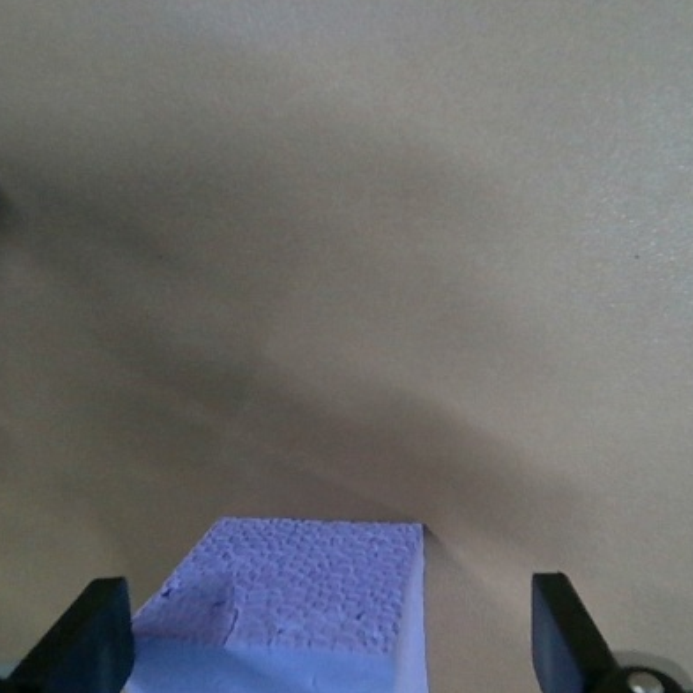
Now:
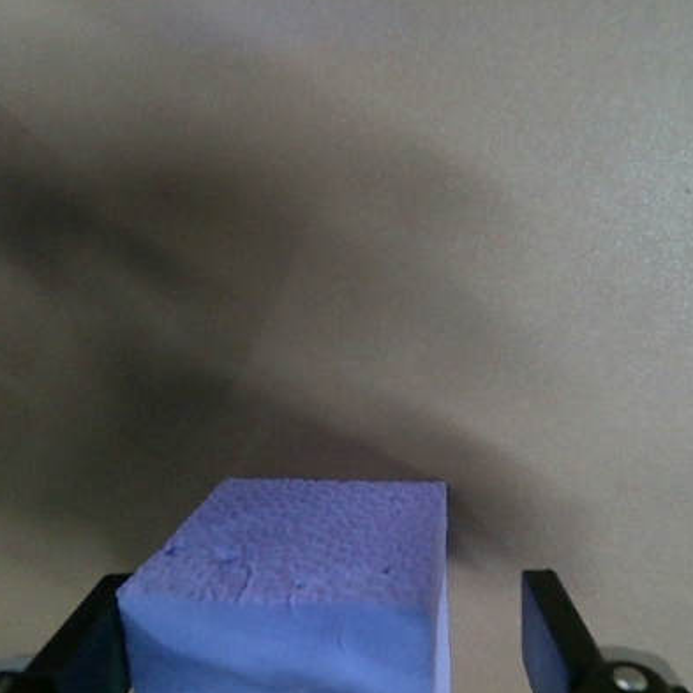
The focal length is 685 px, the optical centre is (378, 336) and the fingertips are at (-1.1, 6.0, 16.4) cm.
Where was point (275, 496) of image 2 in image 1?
[265, 536]
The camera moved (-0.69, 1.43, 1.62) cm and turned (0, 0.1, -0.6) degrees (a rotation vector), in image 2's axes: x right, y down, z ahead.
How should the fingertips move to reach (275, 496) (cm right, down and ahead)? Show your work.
Match in image 1: (265, 536)
Lens distortion: small
Corrected for the turn = (265, 536) rotated by (0, -0.1, 0.6) degrees = (262, 535)
Disparity in y = 535 - 496 = 39 px
Pixels from centre = 535 - 336 = 199 px
Depth = (focal length · move down - pixels from centre · move ahead) / disparity = (685 · 1.43 - 199 · 1.62) / 39 = (979.55 - 322.38) / 39 = 657.17 / 39 = 16.9 cm
Right of the camera = (x - centre x) · depth / focal length = (275 - 378) · 16.9 / 685 = -2.5 cm
Down from the camera = (y - centre y) · depth / focal length = (496 - 336) · 16.9 / 685 = 3.9 cm
From the fingertips = (right, down, depth) - fingertips = (-2.5, 3.9, 16.9) - (-1.1, 6.0, 16.4) = (-1.4, -2.1, 0.5) cm
Between the fingers? no
